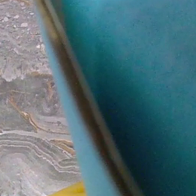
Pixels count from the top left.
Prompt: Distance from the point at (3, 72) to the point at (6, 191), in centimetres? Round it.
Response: 7

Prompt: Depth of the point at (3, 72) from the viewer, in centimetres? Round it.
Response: 18

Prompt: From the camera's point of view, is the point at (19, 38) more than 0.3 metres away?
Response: No.

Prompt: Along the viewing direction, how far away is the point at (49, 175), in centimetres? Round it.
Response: 17

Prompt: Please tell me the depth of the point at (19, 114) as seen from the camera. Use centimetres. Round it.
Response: 18

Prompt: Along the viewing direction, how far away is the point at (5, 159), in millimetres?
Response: 177

